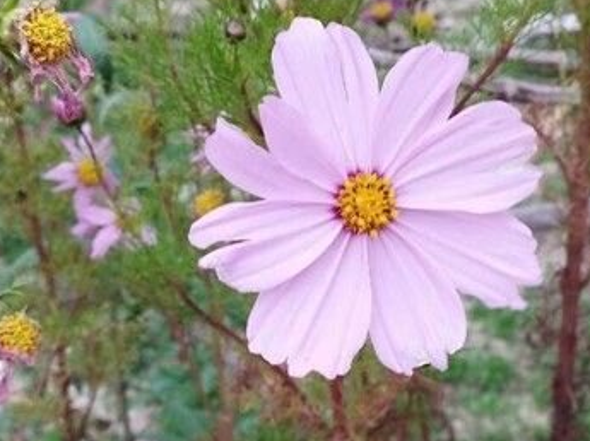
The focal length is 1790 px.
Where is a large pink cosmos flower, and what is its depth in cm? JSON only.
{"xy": [370, 207], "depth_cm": 37.1}
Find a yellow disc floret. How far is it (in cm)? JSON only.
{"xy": [366, 202], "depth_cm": 37.1}
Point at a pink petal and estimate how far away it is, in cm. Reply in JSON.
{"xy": [329, 86], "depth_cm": 35.5}
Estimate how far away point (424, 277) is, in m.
0.370
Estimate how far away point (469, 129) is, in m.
0.361
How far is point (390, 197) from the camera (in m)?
0.371
